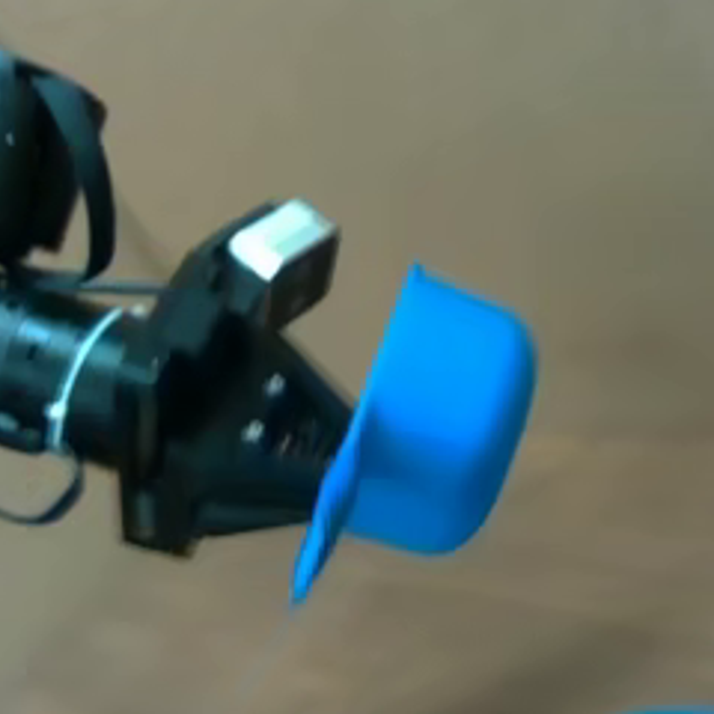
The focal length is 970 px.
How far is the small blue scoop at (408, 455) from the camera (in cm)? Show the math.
True size ≈ 4.9 cm
Edges: (350, 432), (499, 492)
Size in the image = √((499 - 350)² + (492 - 432)²) = 161 px
Depth = focal length × true size / size in the image = 970 × 4.9 / 161 = 29.5 cm
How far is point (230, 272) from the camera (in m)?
0.35
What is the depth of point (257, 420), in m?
0.33
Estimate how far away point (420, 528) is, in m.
0.29
